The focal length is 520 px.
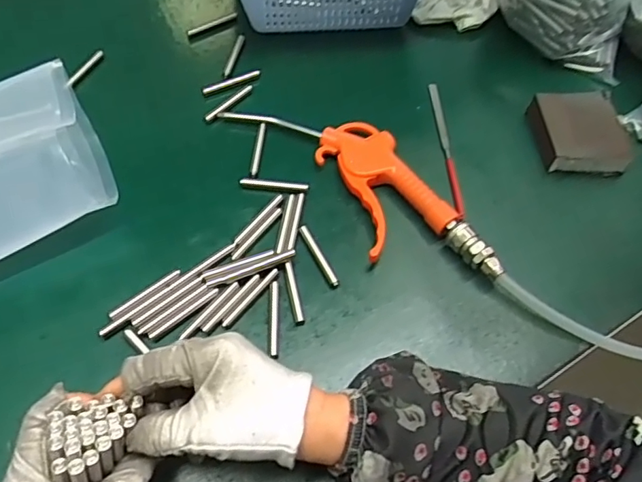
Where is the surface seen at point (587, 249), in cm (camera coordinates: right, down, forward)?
(23.1, 0.7, 44.5)

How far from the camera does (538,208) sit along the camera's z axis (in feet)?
1.55

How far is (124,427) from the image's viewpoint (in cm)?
28.9

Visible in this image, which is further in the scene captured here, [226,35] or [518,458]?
[226,35]

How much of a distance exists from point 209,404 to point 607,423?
22.2 centimetres

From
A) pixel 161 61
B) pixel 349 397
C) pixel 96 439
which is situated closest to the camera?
pixel 96 439

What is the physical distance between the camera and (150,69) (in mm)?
526

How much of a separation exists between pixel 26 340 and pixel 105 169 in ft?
0.51

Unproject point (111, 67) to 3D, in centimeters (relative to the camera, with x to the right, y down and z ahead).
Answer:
(-21.0, -17.4, 52.7)

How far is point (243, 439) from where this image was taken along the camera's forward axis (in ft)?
0.92

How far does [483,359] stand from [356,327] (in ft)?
0.31

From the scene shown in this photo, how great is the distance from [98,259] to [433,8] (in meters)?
0.43

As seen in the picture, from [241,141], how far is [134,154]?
97 mm

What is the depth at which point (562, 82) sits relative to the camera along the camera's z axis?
538mm

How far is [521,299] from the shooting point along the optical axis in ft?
1.28

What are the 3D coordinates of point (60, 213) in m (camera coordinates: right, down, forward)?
(-0.192, -0.020, 0.389)

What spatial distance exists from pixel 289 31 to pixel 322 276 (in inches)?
11.38

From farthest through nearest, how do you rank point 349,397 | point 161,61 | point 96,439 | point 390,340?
point 161,61 → point 390,340 → point 349,397 → point 96,439

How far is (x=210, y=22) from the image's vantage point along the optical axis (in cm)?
56.4

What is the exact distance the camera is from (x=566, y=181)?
1.532ft

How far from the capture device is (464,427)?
11.54 inches

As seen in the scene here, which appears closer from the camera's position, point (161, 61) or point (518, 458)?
point (518, 458)
